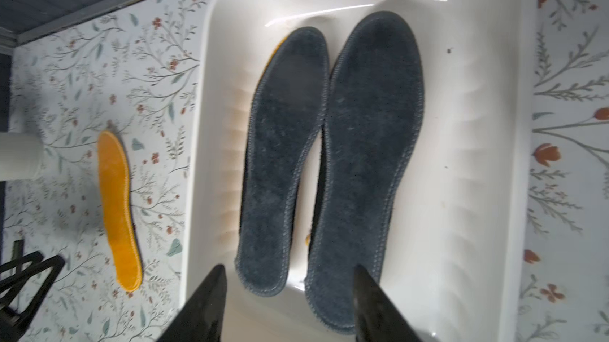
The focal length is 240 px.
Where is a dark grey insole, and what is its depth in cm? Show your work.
Pixel: (372, 124)
Endpoints: (321, 165), (400, 178)
Apparent size = sqrt((400 - 321)^2 + (178 - 165)^2) = 80 px
True size: about 6.7 cm
Depth = focal length * true size / apparent size = 240 * 6.7 / 80 = 20.1 cm
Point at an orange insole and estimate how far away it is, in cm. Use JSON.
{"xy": [112, 166], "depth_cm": 39.2}
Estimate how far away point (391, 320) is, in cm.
6.6
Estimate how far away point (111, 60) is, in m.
0.416
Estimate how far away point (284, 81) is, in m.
0.252
